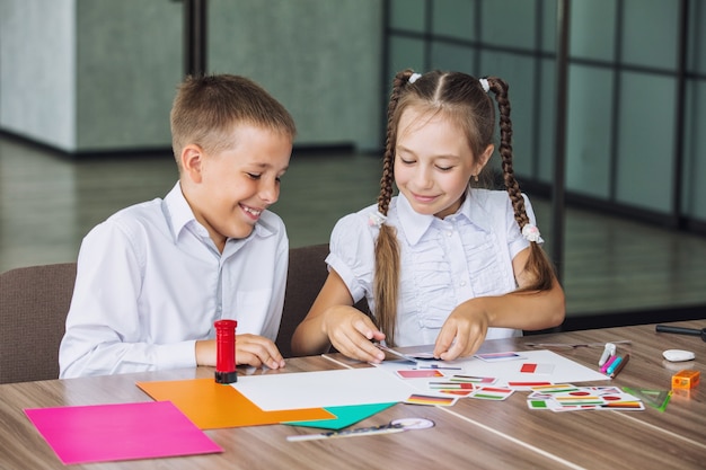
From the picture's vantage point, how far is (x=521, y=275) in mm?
2646

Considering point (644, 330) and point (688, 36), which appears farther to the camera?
point (688, 36)

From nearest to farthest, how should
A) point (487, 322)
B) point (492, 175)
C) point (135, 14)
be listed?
point (487, 322) < point (492, 175) < point (135, 14)

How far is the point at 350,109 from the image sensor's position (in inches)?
174

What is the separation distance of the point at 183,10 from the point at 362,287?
2.02m

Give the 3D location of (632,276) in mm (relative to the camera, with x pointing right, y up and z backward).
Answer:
(1078, -161, -5070)

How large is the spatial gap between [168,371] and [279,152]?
19.7 inches

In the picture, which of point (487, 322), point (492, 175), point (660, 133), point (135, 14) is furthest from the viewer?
point (660, 133)

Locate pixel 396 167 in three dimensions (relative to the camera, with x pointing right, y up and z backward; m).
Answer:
(0.08, 0.13, -2.54)

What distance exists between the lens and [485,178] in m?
2.75

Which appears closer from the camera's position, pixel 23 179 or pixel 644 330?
pixel 644 330

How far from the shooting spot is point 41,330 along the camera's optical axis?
8.20 feet

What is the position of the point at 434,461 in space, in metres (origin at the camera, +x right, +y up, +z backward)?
(0.11, -0.29, -1.71)

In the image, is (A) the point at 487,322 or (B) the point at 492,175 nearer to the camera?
(A) the point at 487,322

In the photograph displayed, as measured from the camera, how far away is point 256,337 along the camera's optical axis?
216 cm

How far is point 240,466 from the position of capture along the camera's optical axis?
66.1 inches

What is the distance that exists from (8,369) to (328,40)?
7.02 ft

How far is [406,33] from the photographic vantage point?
4391 mm

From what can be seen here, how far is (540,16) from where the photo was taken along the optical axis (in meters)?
4.55

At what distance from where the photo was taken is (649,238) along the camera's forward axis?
5.32 meters

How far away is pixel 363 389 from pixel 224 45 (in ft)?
8.18

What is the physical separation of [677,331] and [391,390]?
69 centimetres

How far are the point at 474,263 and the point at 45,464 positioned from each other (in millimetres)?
1174
